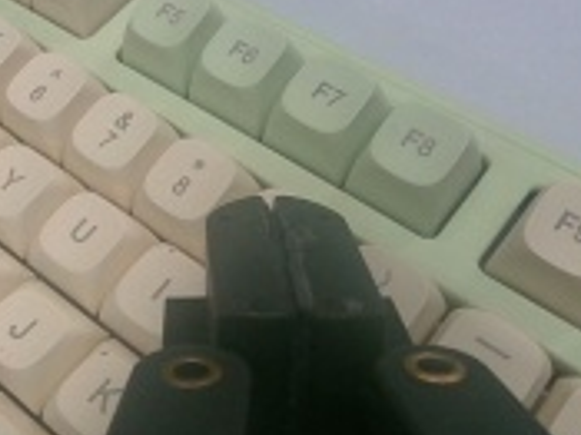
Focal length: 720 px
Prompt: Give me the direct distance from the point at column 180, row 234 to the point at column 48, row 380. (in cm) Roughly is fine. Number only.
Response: 3

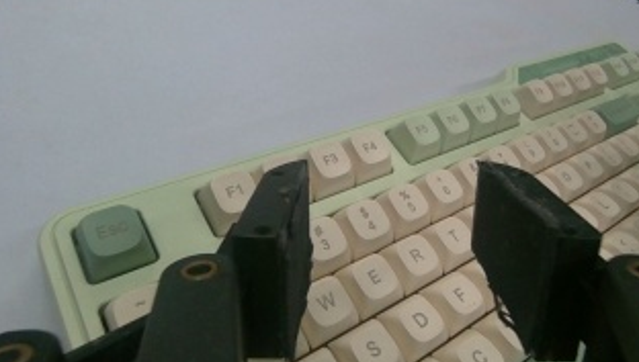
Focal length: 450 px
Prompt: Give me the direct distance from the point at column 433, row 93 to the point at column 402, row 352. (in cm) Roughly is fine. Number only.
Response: 18

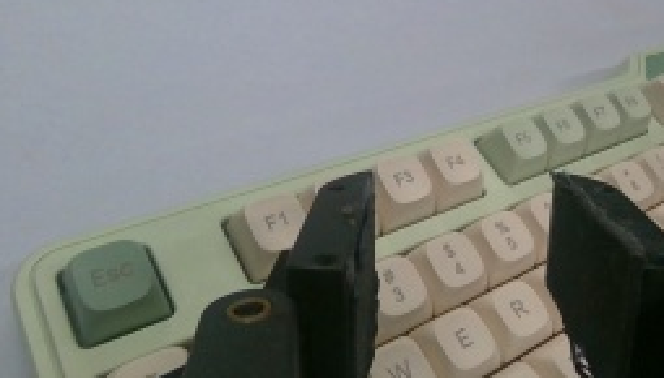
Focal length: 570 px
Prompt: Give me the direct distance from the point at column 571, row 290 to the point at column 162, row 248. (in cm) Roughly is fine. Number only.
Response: 9

